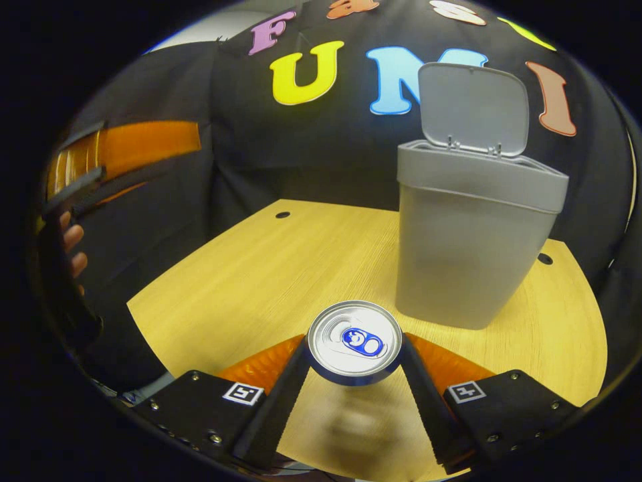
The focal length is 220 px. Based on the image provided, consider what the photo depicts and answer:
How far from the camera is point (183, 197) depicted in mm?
890

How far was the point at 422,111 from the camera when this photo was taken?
0.976 feet

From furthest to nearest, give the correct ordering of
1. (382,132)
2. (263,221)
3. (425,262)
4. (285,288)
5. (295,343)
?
(263,221) > (382,132) > (285,288) > (425,262) > (295,343)

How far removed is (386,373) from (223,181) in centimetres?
107.5

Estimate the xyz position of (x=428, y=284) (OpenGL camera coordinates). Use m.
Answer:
(0.150, -0.069, -0.268)

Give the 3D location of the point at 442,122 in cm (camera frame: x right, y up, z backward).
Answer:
(21.3, 25.8, -29.2)

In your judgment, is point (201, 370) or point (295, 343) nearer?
point (295, 343)

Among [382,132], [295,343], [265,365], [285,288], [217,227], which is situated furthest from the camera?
[217,227]

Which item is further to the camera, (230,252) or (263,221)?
(263,221)

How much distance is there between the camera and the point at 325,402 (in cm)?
21.3

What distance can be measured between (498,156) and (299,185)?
27.66 inches

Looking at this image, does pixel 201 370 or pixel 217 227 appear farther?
pixel 217 227

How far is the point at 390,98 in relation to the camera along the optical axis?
0.456m

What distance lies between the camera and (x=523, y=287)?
31.1 cm

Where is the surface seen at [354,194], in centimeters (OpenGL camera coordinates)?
(11.8, 19.1, -74.5)

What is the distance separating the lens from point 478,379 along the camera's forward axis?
0.193ft

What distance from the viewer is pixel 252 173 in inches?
34.53

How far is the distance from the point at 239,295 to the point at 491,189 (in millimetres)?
486

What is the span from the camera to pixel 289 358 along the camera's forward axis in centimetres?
10.9

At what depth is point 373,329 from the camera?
0.127m

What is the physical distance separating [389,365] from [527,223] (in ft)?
0.725

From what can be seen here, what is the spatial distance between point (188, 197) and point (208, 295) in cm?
70.8
